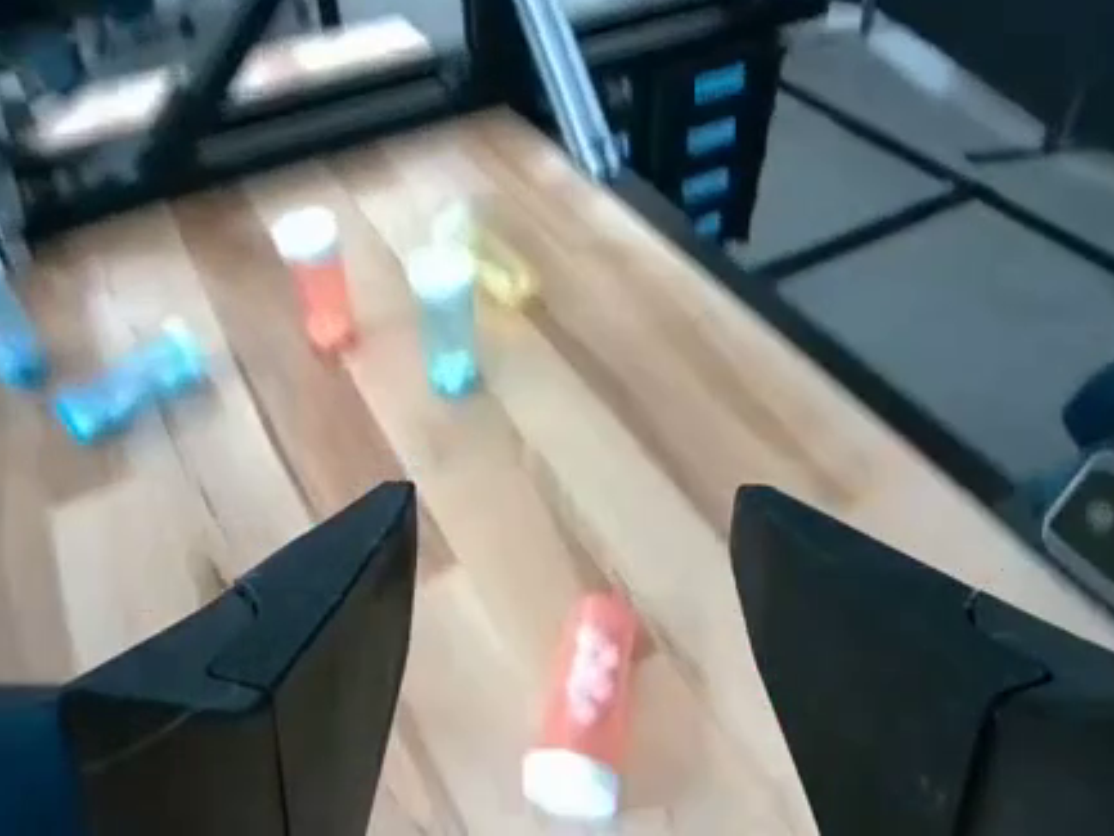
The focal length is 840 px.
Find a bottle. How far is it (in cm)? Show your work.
Position in the image: (158, 371)
Opposite edges: (66, 428), (196, 345)
Span in pixels = sqrt((196 - 66)^2 + (428 - 345)^2) = 154 px
Real span: about 6.2 cm
Depth = focal length * real span / span in pixels = 840 * 6.2 / 154 = 33.8 cm
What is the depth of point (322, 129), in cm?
50.7
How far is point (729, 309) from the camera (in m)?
0.400
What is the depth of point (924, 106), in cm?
227.1
